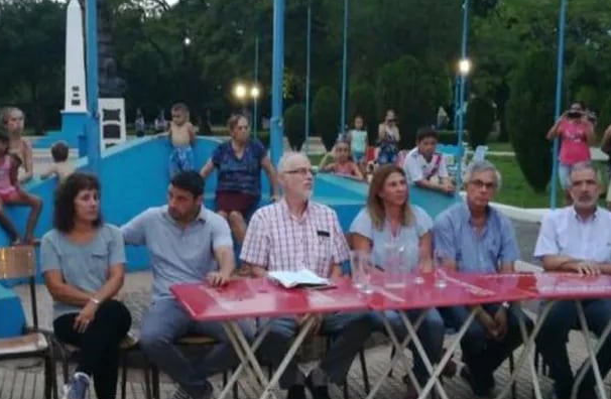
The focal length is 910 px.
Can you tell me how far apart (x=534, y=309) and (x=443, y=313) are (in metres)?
2.43

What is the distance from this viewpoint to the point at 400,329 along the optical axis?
4809mm

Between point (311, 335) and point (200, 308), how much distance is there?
915mm

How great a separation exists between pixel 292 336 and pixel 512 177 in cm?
1729

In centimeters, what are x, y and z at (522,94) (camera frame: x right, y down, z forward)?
(400, -194, 1707)

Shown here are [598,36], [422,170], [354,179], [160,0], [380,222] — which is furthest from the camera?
[160,0]

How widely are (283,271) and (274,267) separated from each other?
28 cm

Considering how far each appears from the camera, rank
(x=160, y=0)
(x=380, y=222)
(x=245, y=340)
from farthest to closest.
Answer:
(x=160, y=0) > (x=380, y=222) > (x=245, y=340)

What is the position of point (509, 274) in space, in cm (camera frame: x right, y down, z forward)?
(105, 39, 476)

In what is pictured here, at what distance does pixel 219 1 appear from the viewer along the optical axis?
38.4 meters

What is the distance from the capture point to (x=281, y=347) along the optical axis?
177 inches

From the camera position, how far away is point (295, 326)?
15.1 ft

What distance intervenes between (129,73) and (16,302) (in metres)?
39.8

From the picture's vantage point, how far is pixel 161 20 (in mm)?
42591

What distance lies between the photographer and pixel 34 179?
29.4 feet

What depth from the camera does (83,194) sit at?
4.54m

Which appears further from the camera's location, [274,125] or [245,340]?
[274,125]

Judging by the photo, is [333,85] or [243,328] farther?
[333,85]

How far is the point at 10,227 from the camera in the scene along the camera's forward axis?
26.0 feet

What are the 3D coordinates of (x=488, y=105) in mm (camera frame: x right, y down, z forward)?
(6447, -3323, 32611)

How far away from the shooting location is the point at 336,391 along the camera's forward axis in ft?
17.1

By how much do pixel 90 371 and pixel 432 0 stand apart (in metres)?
30.9

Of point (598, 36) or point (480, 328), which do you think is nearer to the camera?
point (480, 328)
